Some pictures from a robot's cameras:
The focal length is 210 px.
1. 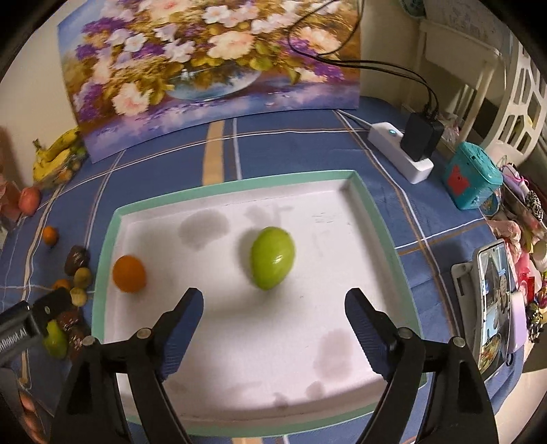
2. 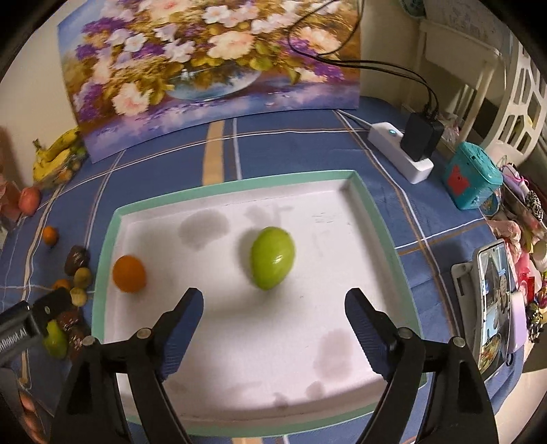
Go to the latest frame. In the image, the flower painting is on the left.
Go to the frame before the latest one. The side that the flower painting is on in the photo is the left.
